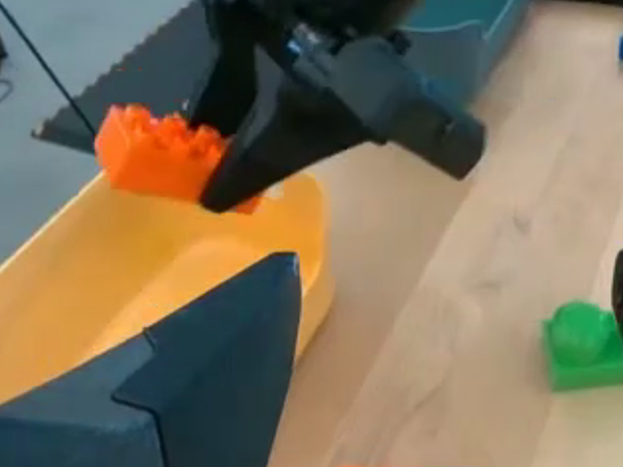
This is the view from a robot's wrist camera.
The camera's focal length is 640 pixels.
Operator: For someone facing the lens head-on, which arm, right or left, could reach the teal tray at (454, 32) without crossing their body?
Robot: left
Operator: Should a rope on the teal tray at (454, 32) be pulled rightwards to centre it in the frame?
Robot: no
